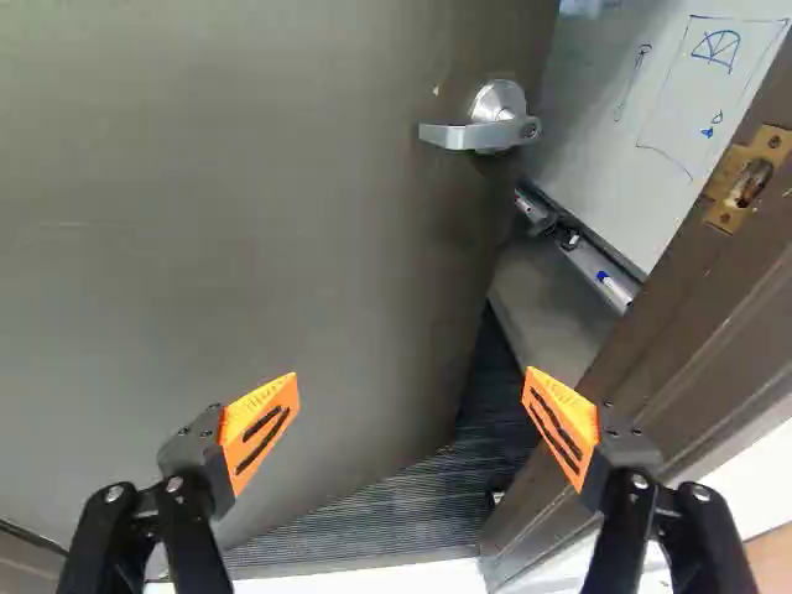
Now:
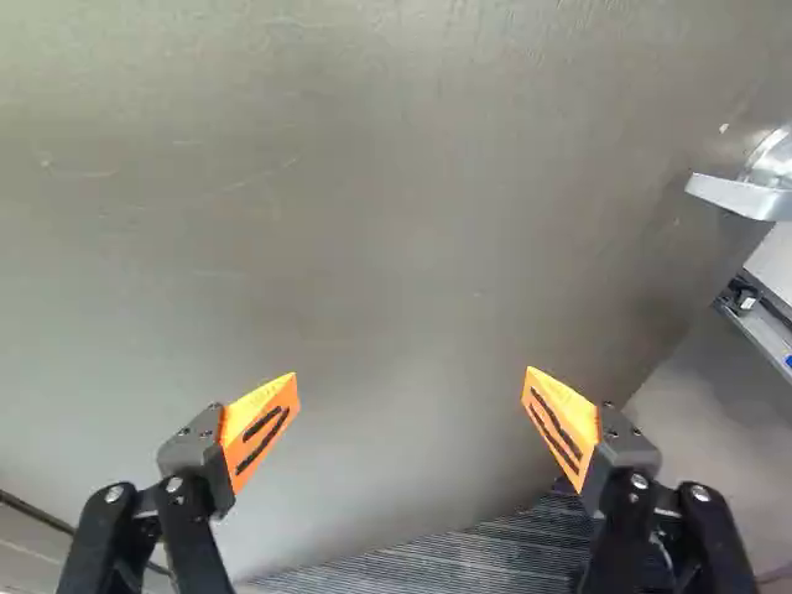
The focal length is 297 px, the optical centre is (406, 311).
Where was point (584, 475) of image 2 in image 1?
on the gripper
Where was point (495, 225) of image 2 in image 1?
[292, 171]
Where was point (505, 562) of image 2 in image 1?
[435, 491]
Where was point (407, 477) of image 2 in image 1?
[313, 417]
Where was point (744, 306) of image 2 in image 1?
[571, 242]
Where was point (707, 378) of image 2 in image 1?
[565, 307]
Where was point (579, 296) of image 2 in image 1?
[390, 227]
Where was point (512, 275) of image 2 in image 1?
[325, 211]
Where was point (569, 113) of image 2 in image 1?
[311, 85]
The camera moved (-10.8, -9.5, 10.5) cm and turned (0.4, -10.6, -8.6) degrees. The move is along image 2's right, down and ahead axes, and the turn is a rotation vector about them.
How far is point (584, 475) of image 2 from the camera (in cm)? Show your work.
Match in image 1: it moves with the camera, so can't triangulate
Estimated depth ≈ 11.9 cm
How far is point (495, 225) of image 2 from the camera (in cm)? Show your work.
Match in image 1: (292, 171)
Lens distortion: small
Without the rotation = (292, 171) rotated by (-0.4, 10.6, 8.6) degrees = (372, 169)
Parallax in x = 372 − 495 = -123 px
Pixels from centre = 372 − 406 = -34 px
Depth = (focal length × move right − pixels from centre × move ahead) / parallax = (297 × (-10.8) − (-34) × 10.5) / (-123) = (-3207.6 − (-357)) / (-123) = -2850.6 / (-123) = 23.2 cm
